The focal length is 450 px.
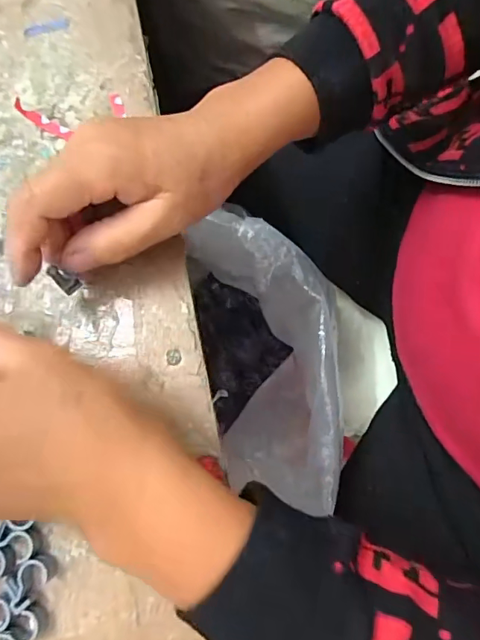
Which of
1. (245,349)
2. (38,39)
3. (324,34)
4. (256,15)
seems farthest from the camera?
(245,349)

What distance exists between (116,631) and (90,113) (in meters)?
0.290

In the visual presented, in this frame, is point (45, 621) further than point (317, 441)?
No

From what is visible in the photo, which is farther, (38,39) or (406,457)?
(406,457)

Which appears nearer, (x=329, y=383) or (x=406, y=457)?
(x=329, y=383)

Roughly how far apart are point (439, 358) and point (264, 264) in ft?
0.511

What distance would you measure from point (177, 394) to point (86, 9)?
0.256 meters

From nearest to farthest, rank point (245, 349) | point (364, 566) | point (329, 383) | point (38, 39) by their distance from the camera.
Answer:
1. point (364, 566)
2. point (38, 39)
3. point (329, 383)
4. point (245, 349)

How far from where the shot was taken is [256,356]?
0.694m

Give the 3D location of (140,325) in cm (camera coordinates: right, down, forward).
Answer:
(-5.6, 0.2, 25.9)

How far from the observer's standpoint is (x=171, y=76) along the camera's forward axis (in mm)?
665

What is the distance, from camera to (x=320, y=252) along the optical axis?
1.471ft

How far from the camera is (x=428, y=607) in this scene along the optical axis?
0.190 metres

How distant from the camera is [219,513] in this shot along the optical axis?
0.609 feet

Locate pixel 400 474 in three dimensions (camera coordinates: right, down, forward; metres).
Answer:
(0.141, 0.135, 0.402)

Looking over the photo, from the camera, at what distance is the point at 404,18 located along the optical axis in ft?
0.788

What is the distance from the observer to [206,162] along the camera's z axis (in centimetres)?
22.0

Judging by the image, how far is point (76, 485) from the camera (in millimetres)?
173

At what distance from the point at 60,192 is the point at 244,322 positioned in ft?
1.629

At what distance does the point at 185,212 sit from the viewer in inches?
8.94

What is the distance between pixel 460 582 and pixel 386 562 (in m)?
0.167

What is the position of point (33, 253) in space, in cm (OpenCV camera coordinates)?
(-9.5, -3.1, 21.1)

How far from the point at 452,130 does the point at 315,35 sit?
0.141 meters
